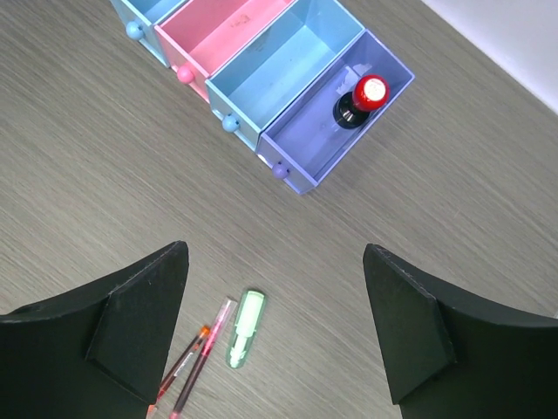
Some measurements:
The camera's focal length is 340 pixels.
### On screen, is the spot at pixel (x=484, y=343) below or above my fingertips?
below

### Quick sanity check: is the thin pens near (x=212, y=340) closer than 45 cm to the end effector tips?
yes

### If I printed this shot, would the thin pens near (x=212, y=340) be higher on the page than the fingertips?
no

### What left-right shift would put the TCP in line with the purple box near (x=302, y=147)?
2.8 cm to the right

